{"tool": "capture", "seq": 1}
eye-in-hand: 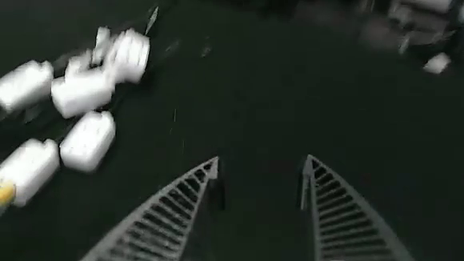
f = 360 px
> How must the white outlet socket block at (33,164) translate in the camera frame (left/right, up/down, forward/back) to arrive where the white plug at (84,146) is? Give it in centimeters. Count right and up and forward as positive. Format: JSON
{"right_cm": 3.8, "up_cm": 1.4, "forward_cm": 1.0}
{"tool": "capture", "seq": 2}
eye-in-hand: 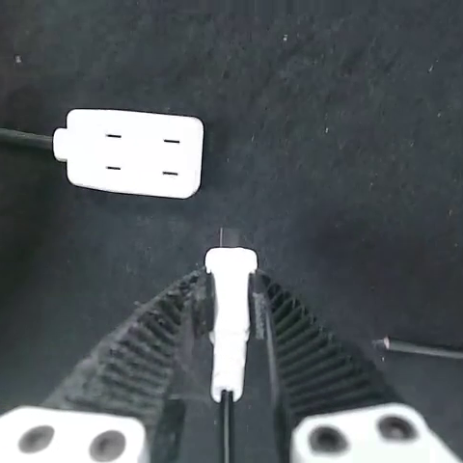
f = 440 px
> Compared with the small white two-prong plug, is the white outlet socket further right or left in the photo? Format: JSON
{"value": "left"}
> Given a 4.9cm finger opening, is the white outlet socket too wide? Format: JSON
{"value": false}
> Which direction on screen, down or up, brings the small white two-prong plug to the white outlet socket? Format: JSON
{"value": "up"}
